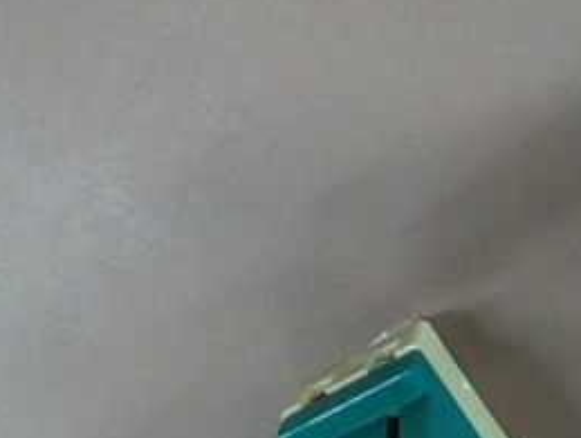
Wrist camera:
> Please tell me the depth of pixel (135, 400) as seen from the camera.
around 261 mm
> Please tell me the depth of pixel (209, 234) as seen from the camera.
around 237 mm
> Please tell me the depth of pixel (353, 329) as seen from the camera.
around 233 mm
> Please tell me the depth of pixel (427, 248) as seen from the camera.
around 220 mm
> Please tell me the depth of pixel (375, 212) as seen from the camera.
around 221 mm
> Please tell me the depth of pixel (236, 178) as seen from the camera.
around 230 mm
